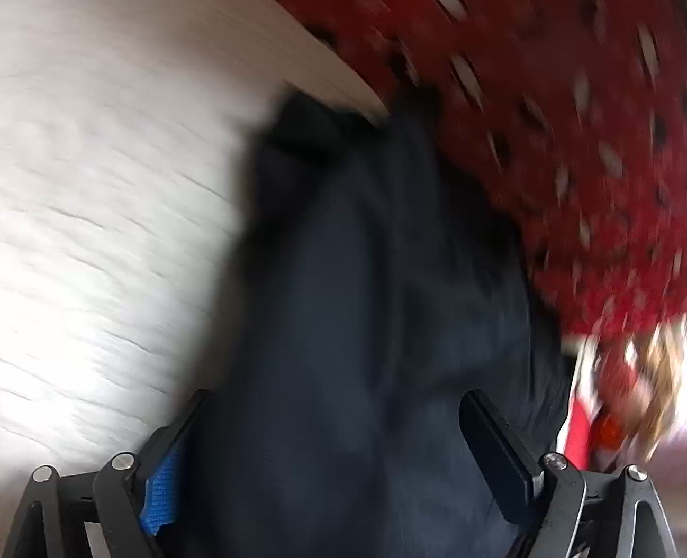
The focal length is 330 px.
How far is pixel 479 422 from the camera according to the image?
90mm

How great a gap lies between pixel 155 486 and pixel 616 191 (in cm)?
40.7

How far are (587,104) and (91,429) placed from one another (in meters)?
0.357

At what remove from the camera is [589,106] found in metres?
0.187

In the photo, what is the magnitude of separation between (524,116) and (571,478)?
0.892ft

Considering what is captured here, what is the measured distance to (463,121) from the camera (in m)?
0.249

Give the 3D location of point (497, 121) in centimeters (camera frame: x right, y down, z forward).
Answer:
(13.2, -14.0, 23.8)

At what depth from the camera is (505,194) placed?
0.999 ft

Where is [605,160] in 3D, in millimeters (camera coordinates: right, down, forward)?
(249, -121, 222)

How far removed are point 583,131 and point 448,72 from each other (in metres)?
0.133

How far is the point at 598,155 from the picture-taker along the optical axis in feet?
0.729

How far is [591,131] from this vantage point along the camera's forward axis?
20.6cm

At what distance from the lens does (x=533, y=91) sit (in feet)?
0.656

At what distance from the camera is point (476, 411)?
3.69 inches

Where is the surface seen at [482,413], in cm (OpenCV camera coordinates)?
(4.4, 4.2, 9.1)

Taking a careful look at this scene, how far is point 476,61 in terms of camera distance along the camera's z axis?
7.73 inches

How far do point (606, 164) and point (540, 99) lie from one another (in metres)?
0.100

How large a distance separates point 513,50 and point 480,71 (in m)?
0.035
